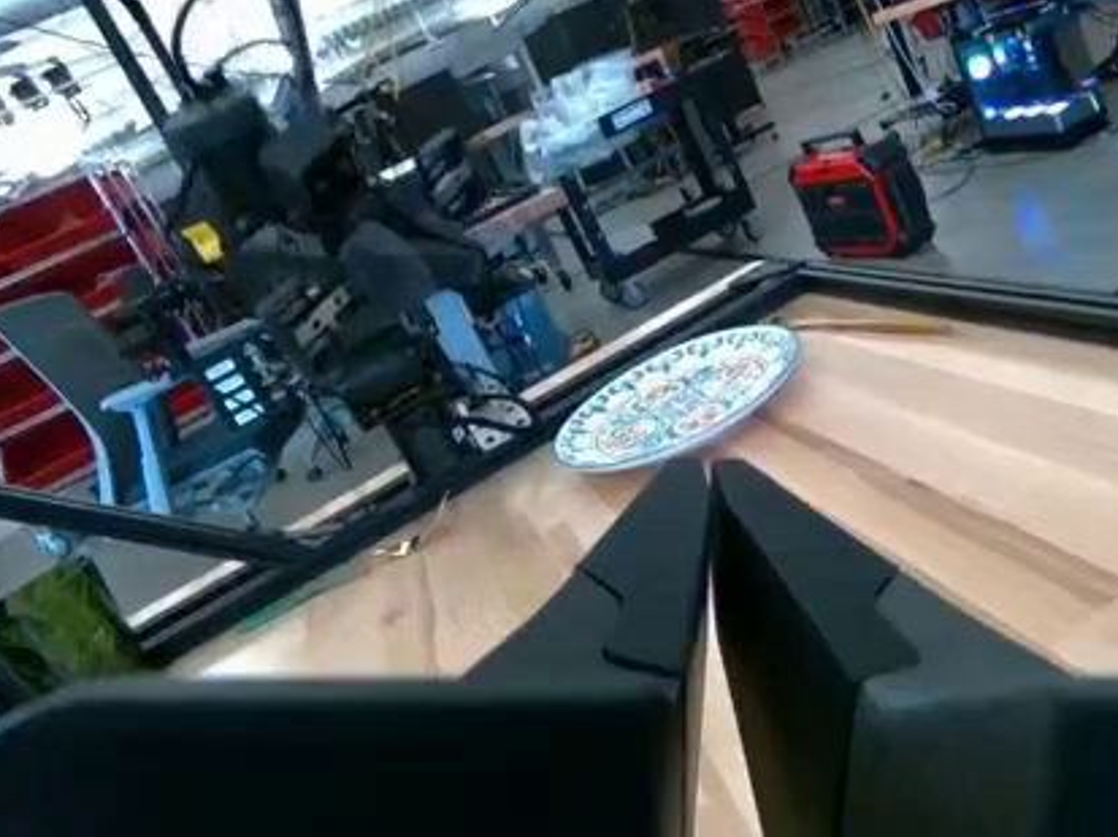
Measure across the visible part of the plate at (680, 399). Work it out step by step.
Physical span ≈ 19.8 cm
Edges: (559, 460), (796, 341)
Span in the image = √((796 − 559)² + (460 − 341)²) = 265 px
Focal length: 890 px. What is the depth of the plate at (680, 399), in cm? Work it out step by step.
Depth = focal length × physical span / span in the image = 890 × 19.8 / 265 = 66.5 cm
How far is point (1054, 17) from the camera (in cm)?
323.2
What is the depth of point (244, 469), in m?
2.603
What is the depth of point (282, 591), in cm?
71.7
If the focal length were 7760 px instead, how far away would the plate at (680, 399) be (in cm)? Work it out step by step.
Depth = focal length × physical span / span in the image = 7760 × 19.8 / 265 = 579.8 cm
